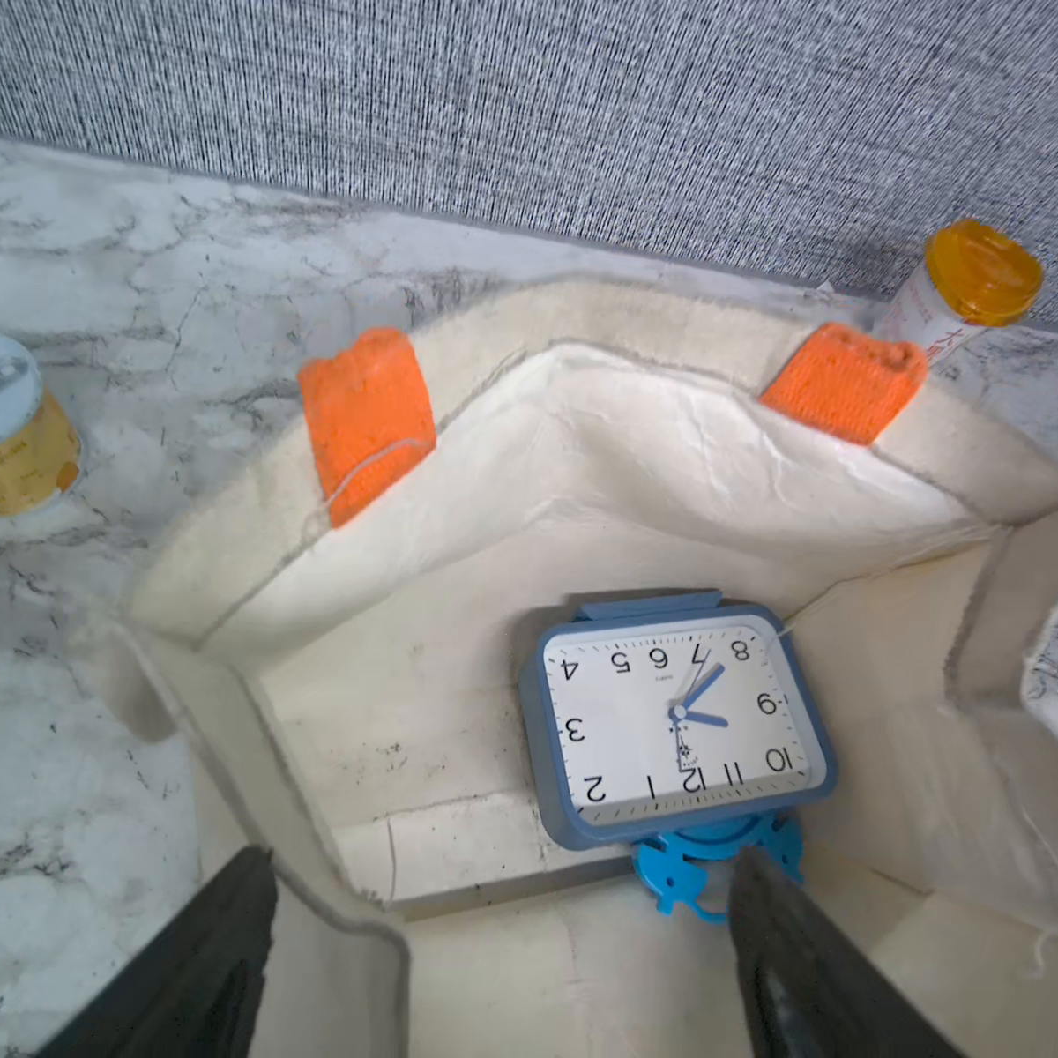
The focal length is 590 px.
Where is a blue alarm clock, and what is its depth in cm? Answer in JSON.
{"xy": [674, 733], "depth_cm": 29.0}
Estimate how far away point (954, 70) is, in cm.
47.7
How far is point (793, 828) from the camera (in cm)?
31.0
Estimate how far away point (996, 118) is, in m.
0.506
